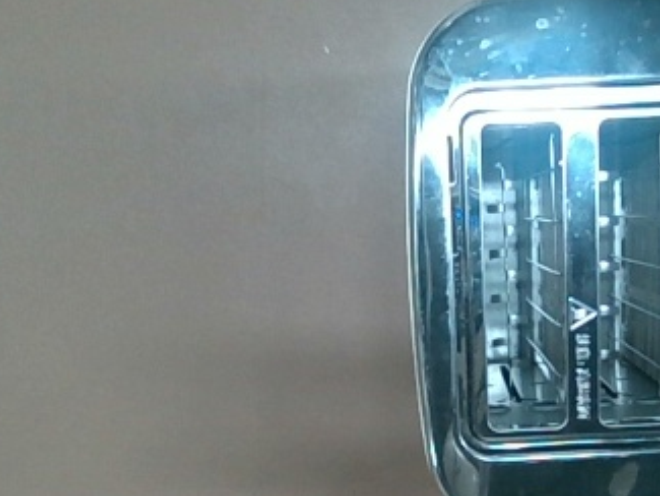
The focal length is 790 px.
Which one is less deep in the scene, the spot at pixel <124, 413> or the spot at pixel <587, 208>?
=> The spot at pixel <587, 208>.
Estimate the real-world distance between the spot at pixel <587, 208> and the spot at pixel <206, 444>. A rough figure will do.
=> 33 centimeters.
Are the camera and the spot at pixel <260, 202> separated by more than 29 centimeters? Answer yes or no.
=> Yes.
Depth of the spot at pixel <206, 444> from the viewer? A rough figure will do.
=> 56 centimeters.
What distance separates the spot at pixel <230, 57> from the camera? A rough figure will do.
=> 55 centimeters.
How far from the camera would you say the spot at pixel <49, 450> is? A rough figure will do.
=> 57 centimeters.
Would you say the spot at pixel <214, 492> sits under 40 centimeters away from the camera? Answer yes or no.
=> No.
